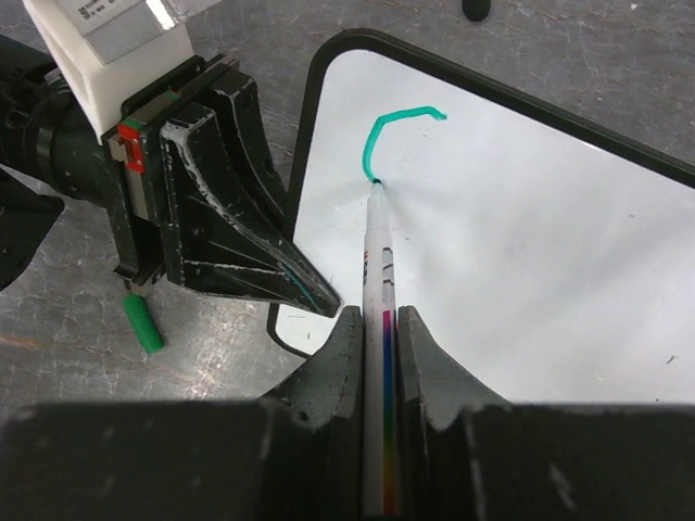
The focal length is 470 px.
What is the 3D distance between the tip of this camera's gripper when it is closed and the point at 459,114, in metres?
0.071

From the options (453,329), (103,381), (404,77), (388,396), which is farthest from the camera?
(103,381)

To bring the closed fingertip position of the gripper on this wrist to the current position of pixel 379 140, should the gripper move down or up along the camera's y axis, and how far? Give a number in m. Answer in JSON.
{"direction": "up", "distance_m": 0.061}

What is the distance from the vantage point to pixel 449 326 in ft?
0.778

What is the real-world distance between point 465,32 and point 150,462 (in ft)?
1.180

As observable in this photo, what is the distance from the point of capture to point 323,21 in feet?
1.104

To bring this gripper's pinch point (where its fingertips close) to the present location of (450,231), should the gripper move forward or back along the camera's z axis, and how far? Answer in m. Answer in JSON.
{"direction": "forward", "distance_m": 0.042}

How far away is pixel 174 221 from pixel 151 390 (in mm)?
179

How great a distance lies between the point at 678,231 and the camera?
0.156 metres

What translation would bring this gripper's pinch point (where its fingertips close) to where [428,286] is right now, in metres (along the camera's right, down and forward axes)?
(0.027, -0.006, 0.072)

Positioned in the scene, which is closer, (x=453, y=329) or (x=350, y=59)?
(x=350, y=59)

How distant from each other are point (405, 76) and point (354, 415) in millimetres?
112

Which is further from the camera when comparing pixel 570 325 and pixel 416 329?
pixel 570 325

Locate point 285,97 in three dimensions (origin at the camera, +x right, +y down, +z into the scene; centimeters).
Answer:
(-4.3, -11.6, 33.7)

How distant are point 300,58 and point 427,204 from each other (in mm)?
205

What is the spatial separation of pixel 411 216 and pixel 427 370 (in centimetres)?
10.9

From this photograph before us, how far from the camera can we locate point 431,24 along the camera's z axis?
33.1 cm

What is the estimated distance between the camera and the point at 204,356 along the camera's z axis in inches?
13.19

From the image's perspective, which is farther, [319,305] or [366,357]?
[319,305]

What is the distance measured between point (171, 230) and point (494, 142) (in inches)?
5.58

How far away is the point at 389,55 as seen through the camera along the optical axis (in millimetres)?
147

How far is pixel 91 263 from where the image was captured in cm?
34.2

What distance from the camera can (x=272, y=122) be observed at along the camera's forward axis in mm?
337

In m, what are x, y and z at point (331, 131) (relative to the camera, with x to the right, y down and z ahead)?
(-0.005, -0.048, 0.175)

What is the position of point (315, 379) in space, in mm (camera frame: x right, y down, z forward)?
(-6, 22, 89)

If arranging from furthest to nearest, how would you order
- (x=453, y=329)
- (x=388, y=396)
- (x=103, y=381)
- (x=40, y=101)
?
(x=103, y=381) > (x=453, y=329) > (x=40, y=101) > (x=388, y=396)

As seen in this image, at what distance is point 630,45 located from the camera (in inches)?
12.65
